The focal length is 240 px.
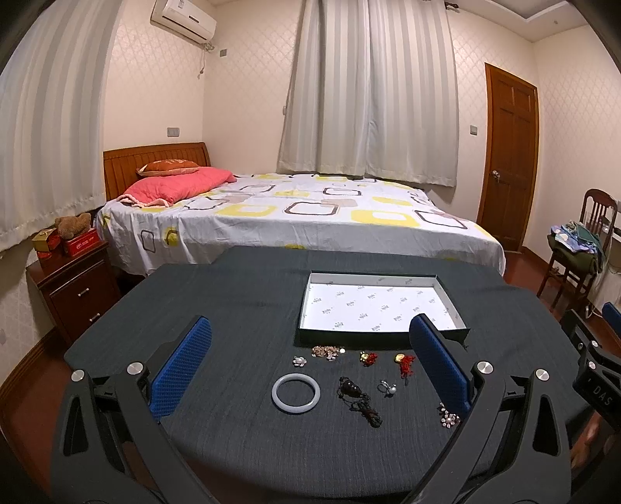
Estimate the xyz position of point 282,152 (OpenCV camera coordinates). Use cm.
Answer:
(-26.1, -90.7, 209.3)

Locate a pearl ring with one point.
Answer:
(388, 388)

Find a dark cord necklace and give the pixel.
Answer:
(359, 401)

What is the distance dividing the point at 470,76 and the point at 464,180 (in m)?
1.129

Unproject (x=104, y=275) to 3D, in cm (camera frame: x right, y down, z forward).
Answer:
(-104.0, 12.4, 87.3)

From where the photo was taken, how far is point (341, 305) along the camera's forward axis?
19.92 inches

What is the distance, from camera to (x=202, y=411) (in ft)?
0.842

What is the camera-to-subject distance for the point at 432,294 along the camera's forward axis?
0.534 meters

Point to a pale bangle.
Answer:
[295,394]

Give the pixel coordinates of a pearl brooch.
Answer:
[448, 417]

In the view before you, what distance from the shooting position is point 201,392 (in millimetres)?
286

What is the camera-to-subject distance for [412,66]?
154.5 cm

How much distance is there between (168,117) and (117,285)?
1.502 m

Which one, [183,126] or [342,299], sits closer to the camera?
[342,299]

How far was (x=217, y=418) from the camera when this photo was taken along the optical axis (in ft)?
0.823

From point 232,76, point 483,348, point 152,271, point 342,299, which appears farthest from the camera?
point 232,76

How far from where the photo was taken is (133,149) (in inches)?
48.84

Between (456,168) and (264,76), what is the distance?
2044 mm

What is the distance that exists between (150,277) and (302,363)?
513 mm

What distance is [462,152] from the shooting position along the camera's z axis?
182.5 centimetres

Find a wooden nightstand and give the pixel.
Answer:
(73, 287)

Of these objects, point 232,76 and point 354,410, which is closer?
point 354,410
